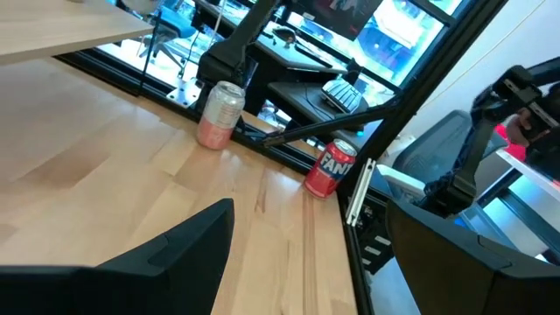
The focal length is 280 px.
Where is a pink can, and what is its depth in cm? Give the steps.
Position in the image: (219, 114)
Endpoints: (207, 147), (233, 84)
Size in the image = sqrt((233 - 207)^2 + (147 - 84)^2) = 68 px
Physical size ≈ 12.9 cm
Distance = focal length * physical size / size in the image = 280 * 12.9 / 68 = 53.1 cm
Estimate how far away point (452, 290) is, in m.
0.07
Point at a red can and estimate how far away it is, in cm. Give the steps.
Position in the image: (331, 169)
Endpoints: (312, 193), (348, 143)
Size in the image = sqrt((348 - 312)^2 + (193 - 143)^2) = 62 px
Physical size ≈ 12.8 cm
Distance = focal length * physical size / size in the image = 280 * 12.8 / 62 = 57.8 cm
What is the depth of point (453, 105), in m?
2.67
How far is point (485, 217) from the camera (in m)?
2.53
